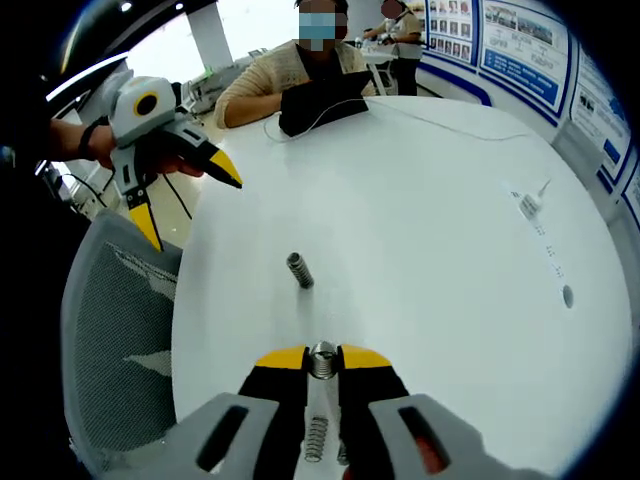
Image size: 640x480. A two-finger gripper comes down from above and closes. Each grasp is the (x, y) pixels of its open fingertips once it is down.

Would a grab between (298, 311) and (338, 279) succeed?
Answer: No

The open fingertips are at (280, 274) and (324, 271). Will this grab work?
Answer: Yes

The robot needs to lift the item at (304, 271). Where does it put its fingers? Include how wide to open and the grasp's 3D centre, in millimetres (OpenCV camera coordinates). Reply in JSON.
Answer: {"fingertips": [[299, 289], [305, 258]], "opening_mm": 34, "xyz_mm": [-21, 25, 208]}

